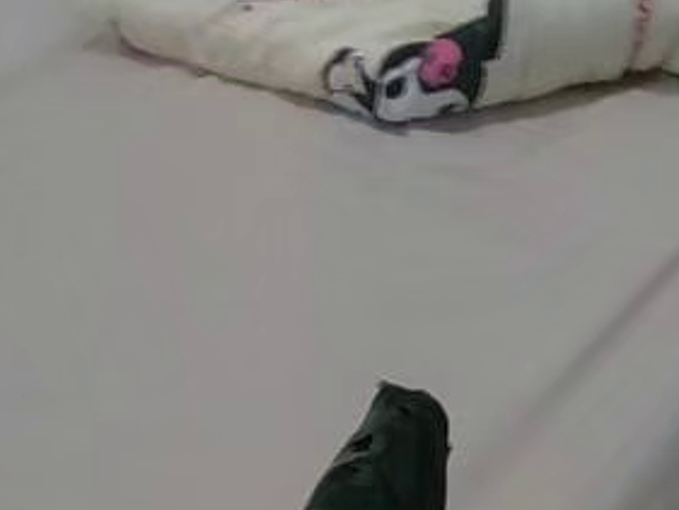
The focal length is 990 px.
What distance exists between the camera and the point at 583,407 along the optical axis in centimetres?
55.6

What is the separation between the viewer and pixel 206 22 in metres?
0.981

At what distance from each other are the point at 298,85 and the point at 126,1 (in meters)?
0.251

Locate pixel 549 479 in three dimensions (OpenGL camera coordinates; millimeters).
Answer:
(113, -122, -520)

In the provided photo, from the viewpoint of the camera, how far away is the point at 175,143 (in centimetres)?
91.3

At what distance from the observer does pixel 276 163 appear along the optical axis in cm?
84.9

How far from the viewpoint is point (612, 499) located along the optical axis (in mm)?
505

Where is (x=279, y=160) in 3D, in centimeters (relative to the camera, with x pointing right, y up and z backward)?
(-4.7, 7.7, -84.8)

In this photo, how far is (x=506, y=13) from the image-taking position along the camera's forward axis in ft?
2.558

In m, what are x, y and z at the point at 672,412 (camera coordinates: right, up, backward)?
(0.190, -0.090, -0.542)

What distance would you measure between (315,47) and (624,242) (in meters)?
0.353

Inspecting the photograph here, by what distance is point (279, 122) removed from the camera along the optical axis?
35.41 inches

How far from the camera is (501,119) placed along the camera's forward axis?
82.2 cm

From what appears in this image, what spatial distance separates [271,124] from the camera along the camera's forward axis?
899 mm
